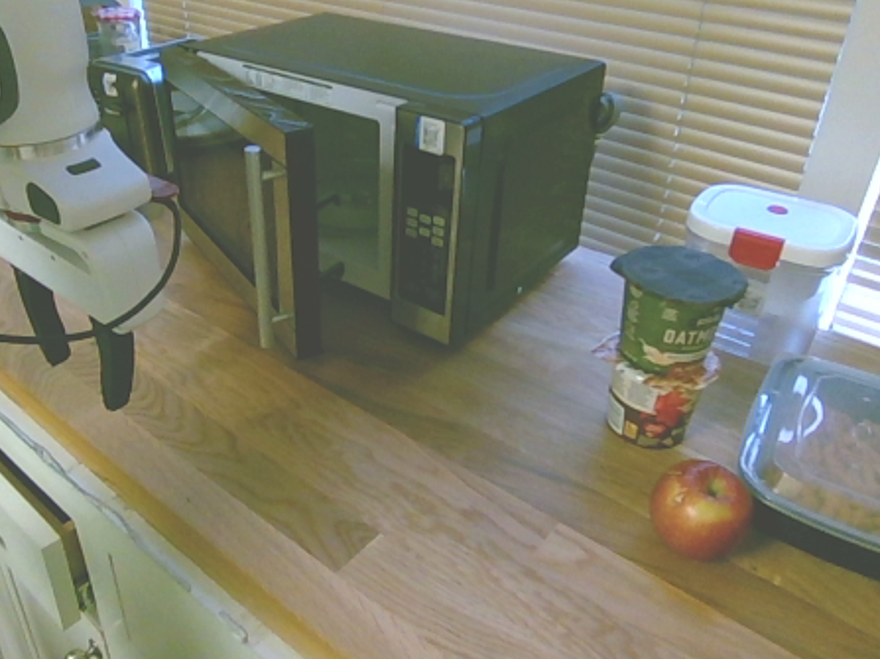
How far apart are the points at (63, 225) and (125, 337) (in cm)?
11.8
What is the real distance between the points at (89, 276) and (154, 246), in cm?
4.7
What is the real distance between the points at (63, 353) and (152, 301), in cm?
17.6
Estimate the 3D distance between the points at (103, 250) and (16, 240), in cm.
12.5
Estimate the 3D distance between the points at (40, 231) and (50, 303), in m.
0.101
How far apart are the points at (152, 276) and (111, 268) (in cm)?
3.2
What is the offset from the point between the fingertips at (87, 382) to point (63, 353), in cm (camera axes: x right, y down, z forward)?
-2.7, -2.2, 2.1
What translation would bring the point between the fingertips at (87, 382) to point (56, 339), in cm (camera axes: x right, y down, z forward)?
-3.0, -3.4, 1.1
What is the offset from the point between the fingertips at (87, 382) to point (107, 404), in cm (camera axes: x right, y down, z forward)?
2.8, 1.2, -3.7
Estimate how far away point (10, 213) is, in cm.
53.3
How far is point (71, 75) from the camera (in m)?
0.493
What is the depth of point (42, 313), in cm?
62.9
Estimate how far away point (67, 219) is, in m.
0.478
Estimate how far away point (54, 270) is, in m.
0.553
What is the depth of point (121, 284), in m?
0.505
